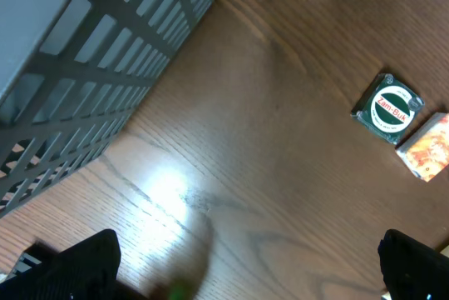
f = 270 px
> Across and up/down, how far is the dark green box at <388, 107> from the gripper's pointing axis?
right 172 mm; down 24 mm
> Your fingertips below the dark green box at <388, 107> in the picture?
yes
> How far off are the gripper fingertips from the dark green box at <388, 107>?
about 301 mm
